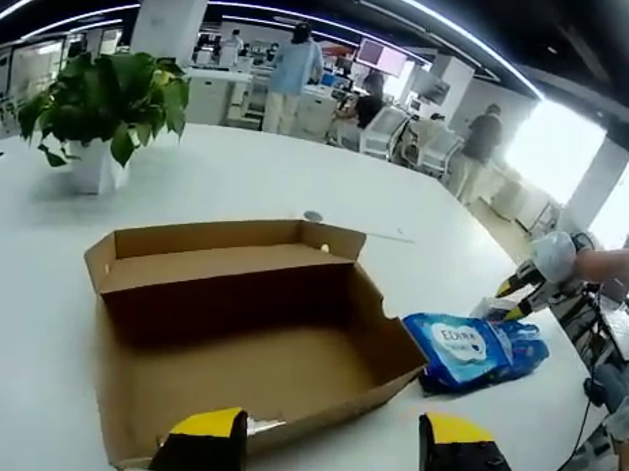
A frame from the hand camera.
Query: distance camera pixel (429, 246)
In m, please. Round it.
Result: 0.65
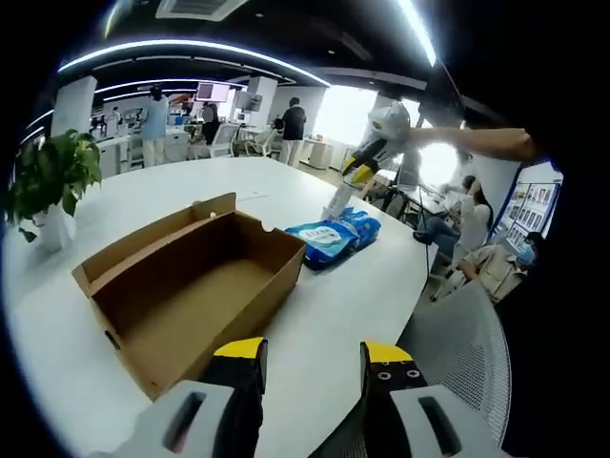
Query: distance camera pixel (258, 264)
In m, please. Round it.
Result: 0.37
